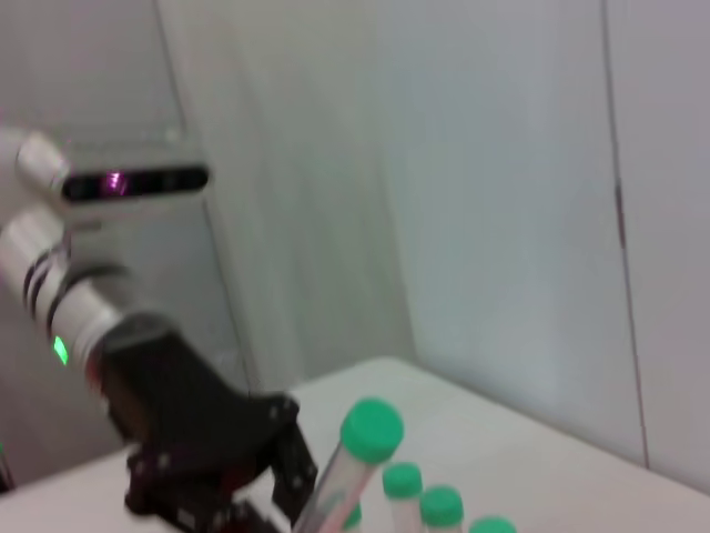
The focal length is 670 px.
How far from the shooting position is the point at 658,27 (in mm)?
452

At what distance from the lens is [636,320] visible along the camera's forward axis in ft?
1.78

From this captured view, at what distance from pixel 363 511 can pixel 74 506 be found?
0.990ft

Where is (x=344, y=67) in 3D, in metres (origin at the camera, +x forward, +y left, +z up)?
(0.901, 0.024, 0.269)

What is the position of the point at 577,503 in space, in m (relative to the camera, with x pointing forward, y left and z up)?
(0.531, -0.168, -0.184)

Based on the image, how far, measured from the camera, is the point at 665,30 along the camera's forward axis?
0.45 metres

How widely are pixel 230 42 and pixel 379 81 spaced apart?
1.843ft

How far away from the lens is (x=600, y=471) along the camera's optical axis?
1.858ft

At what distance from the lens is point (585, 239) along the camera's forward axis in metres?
0.57

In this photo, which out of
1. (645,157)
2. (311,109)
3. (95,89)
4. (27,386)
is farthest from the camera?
(27,386)

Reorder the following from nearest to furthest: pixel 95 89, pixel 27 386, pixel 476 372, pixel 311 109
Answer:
1. pixel 476 372
2. pixel 311 109
3. pixel 95 89
4. pixel 27 386

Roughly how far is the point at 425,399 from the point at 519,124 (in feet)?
1.08

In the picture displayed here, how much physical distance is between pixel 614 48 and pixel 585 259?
0.570 feet

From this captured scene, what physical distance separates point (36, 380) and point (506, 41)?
180.3 centimetres

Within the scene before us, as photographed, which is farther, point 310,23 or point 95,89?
point 95,89

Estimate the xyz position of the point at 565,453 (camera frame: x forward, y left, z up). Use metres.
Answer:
(0.603, -0.180, -0.165)

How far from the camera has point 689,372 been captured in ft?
1.68

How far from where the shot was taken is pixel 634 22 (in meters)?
0.47

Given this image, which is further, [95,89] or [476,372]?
[95,89]

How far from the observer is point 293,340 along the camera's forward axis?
1407mm

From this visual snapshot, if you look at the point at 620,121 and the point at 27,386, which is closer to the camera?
the point at 620,121

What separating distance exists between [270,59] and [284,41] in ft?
0.25

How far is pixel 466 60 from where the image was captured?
2.092 feet
